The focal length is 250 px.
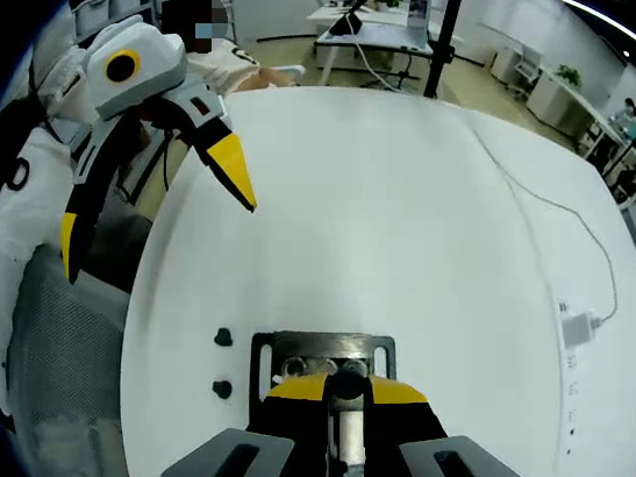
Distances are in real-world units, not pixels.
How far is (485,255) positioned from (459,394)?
0.576ft

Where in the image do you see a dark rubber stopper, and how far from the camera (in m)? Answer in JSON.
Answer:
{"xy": [347, 384], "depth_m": 0.107}

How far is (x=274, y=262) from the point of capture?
0.264 meters

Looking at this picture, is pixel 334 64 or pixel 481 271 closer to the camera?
pixel 481 271

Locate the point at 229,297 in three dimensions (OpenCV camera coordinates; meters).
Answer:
(-0.094, 0.060, 0.244)

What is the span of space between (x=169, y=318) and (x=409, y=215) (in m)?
0.312

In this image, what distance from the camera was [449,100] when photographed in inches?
77.41

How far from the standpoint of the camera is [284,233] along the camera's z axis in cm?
28.3

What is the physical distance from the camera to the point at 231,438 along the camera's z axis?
4.7cm

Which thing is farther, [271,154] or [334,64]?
[334,64]

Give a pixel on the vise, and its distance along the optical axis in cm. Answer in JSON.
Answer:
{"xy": [307, 349], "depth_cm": 17.6}

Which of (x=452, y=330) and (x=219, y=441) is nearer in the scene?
(x=219, y=441)

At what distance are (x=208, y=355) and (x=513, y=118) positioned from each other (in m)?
3.353

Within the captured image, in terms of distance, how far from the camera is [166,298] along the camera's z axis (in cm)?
24.3

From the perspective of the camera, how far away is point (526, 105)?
229.5 cm

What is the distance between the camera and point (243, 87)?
2.386ft

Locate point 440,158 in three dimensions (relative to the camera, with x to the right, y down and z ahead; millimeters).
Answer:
(194, -134, 352)

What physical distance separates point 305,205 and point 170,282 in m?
0.190

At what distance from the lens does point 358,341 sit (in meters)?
0.179
